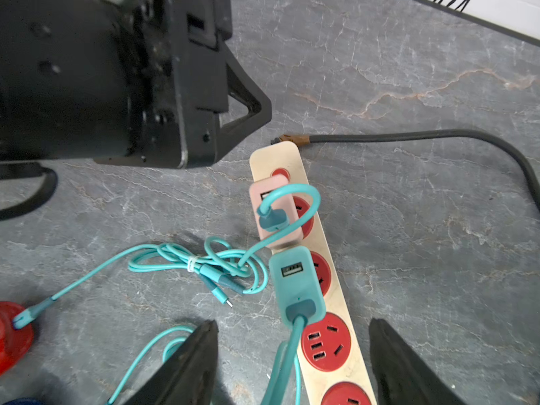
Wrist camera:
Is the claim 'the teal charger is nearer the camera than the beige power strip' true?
Yes

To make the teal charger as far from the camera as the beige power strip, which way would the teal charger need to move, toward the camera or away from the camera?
Away from the camera

